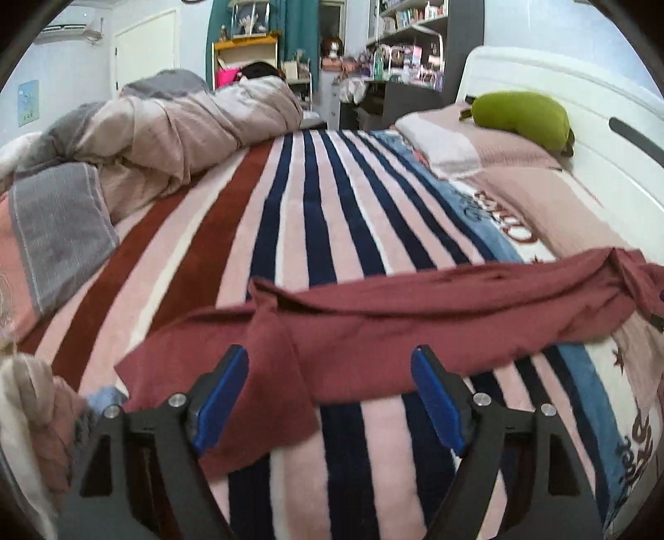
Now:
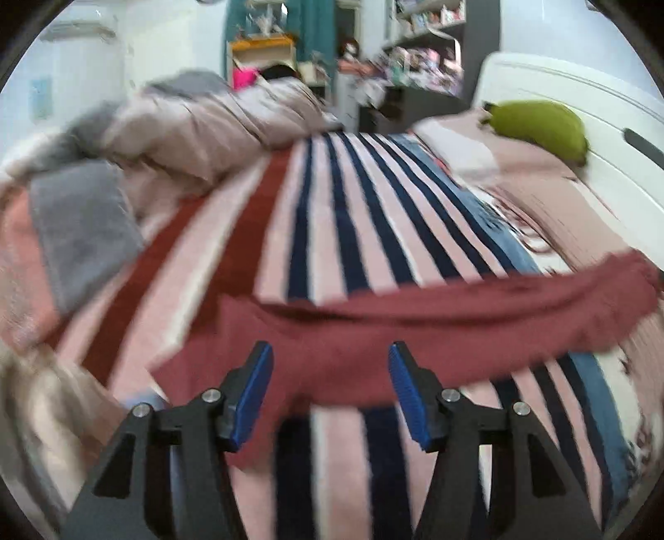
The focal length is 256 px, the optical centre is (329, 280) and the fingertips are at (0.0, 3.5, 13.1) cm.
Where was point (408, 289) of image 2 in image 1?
[378, 279]
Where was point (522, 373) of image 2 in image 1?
[503, 366]
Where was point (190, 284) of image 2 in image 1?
[159, 281]
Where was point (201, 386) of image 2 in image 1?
[168, 389]
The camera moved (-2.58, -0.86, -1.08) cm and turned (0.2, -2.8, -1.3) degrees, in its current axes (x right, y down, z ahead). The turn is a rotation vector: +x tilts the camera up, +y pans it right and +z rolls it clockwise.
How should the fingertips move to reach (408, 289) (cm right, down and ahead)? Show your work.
Match in image 1: (378, 279)
Lens distortion: too large to triangulate
Estimated depth ~ 29.2 cm
Right of the camera ~ 9.4 cm
Down from the camera ~ 1.1 cm
Offset = (right, down, depth) - fingertips = (9.4, 1.1, 29.2) - (0.0, 3.5, 13.1) = (9.4, -2.4, 16.1) cm
Is that point where the fingertips would close? no
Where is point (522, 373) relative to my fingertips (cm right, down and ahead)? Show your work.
Match in image 1: (503, 366)
Lens distortion: too large to triangulate
Estimated depth ~ 20.8 cm
Right of the camera ~ 21.3 cm
Down from the camera ~ 10.3 cm
Offset = (right, down, depth) - fingertips = (21.3, 10.3, 20.8) - (0.0, 3.5, 13.1) = (21.3, 6.8, 7.7) cm
Is that point where the fingertips would close? no
